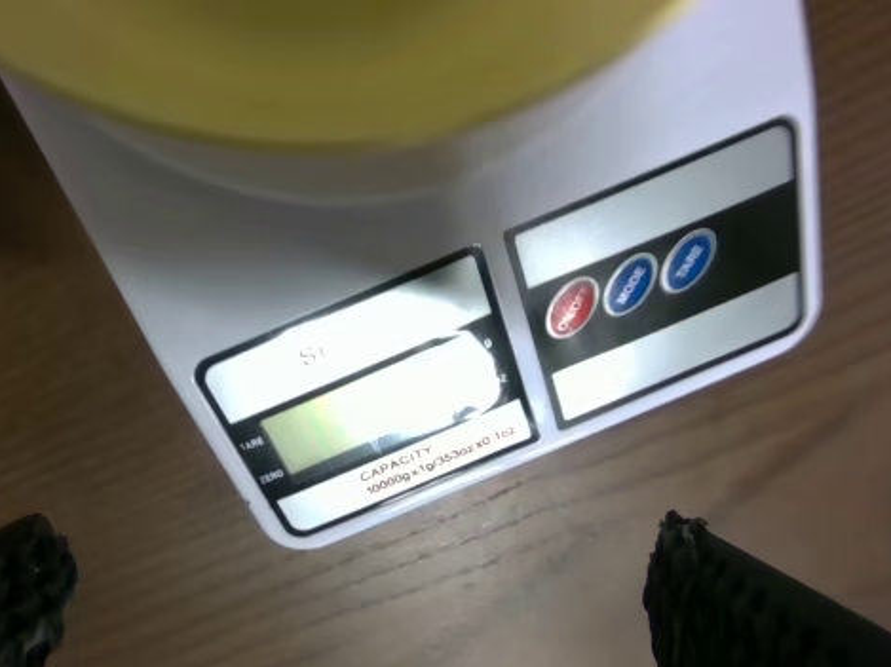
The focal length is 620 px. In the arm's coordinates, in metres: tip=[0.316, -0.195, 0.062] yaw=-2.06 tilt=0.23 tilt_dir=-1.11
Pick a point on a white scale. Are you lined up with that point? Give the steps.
White scale: at (409, 339)
Where the gripper would land: (331, 427)
Offset right in the image ≈ 0.018 m
Offset up in the image ≈ 0.022 m
Image right, in the arm's axes = (cos(yaw), sin(yaw)) = (cos(-2.06), sin(-2.06)) = (-0.470, -0.883)
Image up, in the arm's axes = (-sin(yaw), cos(yaw)) = (0.883, -0.470)
Move = offset right × image right + offset up × image up = 0.018 × (-0.470, -0.883) + 0.022 × (0.883, -0.470) = (0.011, -0.026) m
New position = tip + move = (0.316, -0.195) + (0.011, -0.026) = (0.327, -0.221) m
Distance to move = √(0.011² + (-0.026)²) = 0.028 m
Lined up (within 0.02 m)? 0.028 ≥ 0.02, so no
